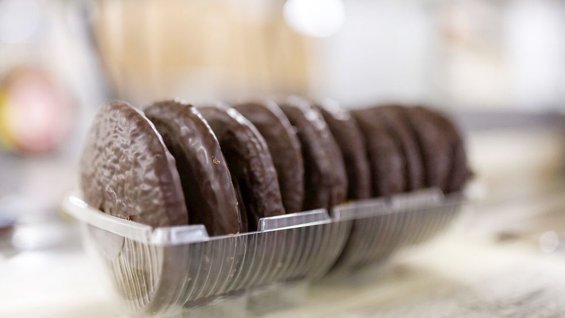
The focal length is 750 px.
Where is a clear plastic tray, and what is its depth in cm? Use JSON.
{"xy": [250, 256], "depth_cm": 31.0}
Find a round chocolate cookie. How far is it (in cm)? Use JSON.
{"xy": [198, 167], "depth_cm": 29.4}
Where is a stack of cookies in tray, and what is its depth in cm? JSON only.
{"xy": [261, 159], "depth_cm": 31.3}
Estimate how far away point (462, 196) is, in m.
0.412
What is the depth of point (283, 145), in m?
0.331
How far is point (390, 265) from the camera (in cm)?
41.9
